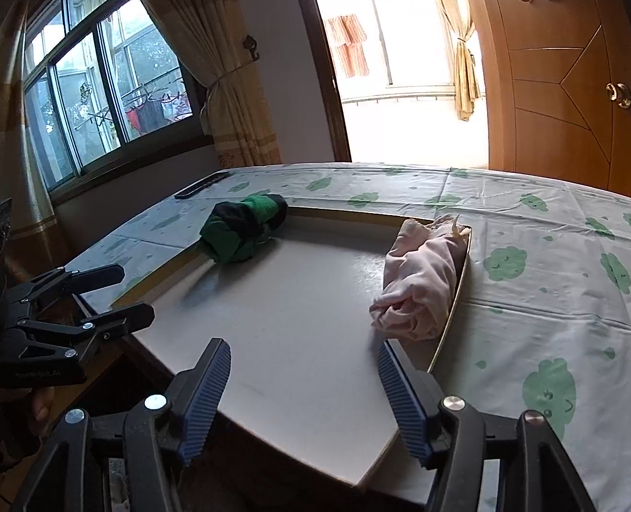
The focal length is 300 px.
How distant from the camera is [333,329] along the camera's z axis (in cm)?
21.0

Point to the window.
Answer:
(107, 82)

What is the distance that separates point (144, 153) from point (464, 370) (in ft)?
5.332

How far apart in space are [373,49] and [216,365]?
8.976ft

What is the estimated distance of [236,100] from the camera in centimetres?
104.0

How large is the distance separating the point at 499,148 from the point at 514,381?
4.469 ft

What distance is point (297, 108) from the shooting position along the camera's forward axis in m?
1.126

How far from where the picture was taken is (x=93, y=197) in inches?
55.42

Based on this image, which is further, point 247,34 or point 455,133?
point 455,133

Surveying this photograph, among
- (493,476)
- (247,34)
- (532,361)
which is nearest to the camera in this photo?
(493,476)

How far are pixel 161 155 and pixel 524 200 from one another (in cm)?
143.6

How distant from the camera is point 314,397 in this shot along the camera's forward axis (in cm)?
15.8

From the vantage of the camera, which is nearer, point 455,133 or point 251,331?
point 251,331

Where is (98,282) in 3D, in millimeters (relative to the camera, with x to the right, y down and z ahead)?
(-182, 21, 199)

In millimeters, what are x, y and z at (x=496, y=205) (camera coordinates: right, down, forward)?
(237, -68, 333)

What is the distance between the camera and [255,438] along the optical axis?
140 millimetres

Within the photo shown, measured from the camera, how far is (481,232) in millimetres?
285

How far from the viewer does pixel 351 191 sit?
0.454 metres
